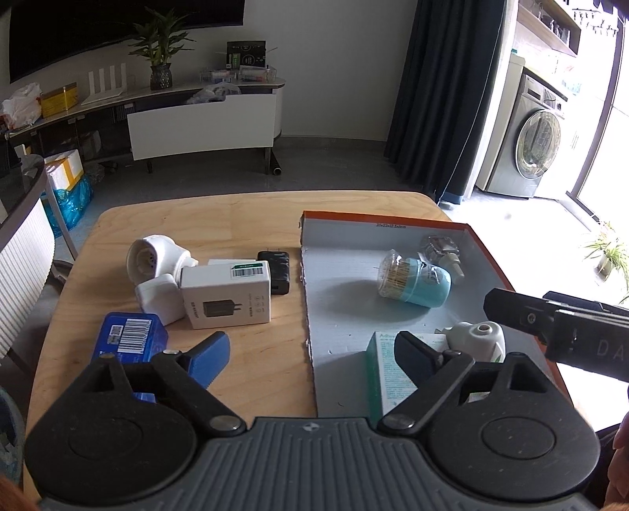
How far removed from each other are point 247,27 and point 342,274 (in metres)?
1.399

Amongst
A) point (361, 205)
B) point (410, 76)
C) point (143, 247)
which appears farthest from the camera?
point (410, 76)

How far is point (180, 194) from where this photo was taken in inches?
44.15

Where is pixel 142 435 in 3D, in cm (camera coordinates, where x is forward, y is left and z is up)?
(4.9, 3.8, -3.7)

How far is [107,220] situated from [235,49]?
1191 mm

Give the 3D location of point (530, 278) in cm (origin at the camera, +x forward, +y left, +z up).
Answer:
(101.2, -93.3, -3.8)

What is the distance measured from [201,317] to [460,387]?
0.219 m

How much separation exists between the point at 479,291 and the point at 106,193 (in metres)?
1.450

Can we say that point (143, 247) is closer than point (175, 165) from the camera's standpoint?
Yes

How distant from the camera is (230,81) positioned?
1.004m

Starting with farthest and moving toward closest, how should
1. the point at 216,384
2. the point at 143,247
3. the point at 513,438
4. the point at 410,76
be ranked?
1. the point at 410,76
2. the point at 143,247
3. the point at 216,384
4. the point at 513,438

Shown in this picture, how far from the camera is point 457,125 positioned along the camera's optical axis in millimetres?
1020

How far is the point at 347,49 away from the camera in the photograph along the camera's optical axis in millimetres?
1201

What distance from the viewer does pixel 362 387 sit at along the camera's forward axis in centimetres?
22.7

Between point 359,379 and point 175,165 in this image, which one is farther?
point 175,165

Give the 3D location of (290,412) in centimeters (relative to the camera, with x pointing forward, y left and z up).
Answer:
(20.8, 1.8, -11.1)

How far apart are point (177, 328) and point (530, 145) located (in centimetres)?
197.9

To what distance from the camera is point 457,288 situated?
1.064 ft

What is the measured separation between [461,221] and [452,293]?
1.074m

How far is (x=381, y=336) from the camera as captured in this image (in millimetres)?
231

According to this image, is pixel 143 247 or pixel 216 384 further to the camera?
pixel 143 247

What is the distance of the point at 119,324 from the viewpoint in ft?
0.679

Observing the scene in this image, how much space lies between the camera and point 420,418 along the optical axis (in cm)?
6.1
